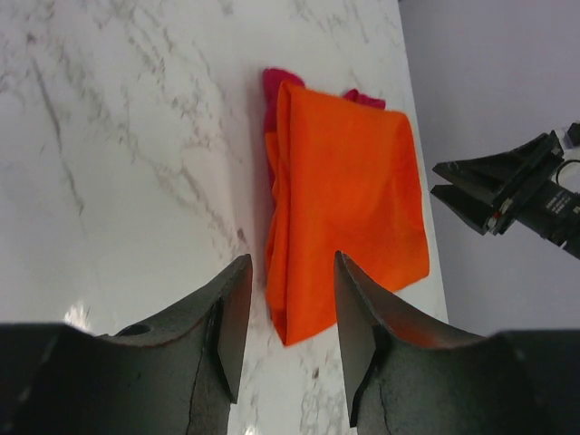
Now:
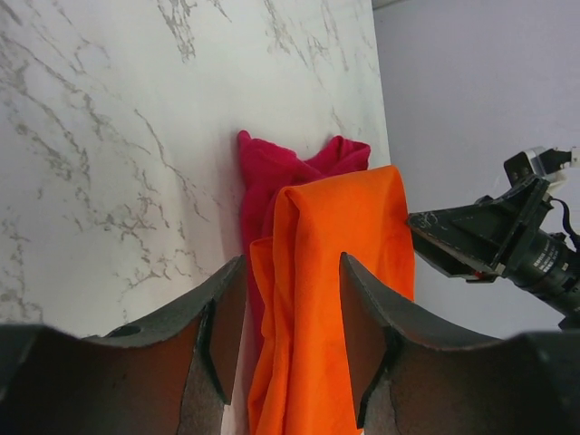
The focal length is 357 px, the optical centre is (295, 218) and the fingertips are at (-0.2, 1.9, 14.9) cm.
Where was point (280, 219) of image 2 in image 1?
[282, 107]
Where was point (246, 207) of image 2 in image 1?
[267, 120]
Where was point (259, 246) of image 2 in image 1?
[270, 132]
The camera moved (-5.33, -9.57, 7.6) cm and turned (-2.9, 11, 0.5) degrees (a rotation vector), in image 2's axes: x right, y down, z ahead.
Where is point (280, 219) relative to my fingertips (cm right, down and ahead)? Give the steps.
Match in image 1: (282, 107)
Lens distortion: small
Corrected for the turn = (282, 107) rotated by (2.9, -11, -0.5) degrees = (210, 84)
Shift in y = 84 - 219 = -135 px
Pixels from centre = 84 - 218 = -134 px
Depth = (focal length * move down - pixels from centre * move ahead) / shift = (357 * (-9.57) - (-134) * 7.6) / (-135) = (-3416.49 - (-1018.4)) / (-135) = -2398.09 / (-135) = 17.8 cm
Right of the camera = (x - centre x) * depth / focal length = (280 - 295) * 17.8 / 357 = -0.7 cm
Down from the camera = (y - centre y) * depth / focal length = (219 - 218) * 17.8 / 357 = 0.0 cm
Offset = (right, down, depth) - fingertips = (-0.7, 0.0, 17.8) - (-0.2, 1.9, 14.9) = (-0.5, -1.9, 2.9) cm
Is that point where the fingertips would close? no
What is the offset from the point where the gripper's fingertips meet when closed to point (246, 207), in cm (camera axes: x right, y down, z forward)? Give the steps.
Match in image 1: (267, 120)
Lens distortion: small
Corrected for the turn = (267, 120) rotated by (2.9, -11, -0.5) degrees = (194, 97)
Shift in y = 97 - 207 = -110 px
Pixels from centre = 97 - 218 = -121 px
Depth = (focal length * move down - pixels from centre * move ahead) / shift = (357 * (-9.57) - (-121) * 7.6) / (-110) = (-3416.49 - (-919.6)) / (-110) = -2496.89 / (-110) = 22.7 cm
Right of the camera = (x - centre x) * depth / focal length = (246 - 295) * 22.7 / 357 = -3.1 cm
Down from the camera = (y - centre y) * depth / focal length = (207 - 218) * 22.7 / 357 = -0.7 cm
Offset = (right, down, depth) - fingertips = (-3.1, -0.7, 22.7) - (-0.2, 1.9, 14.9) = (-2.9, -2.6, 7.8) cm
Is that point where the fingertips would close? no
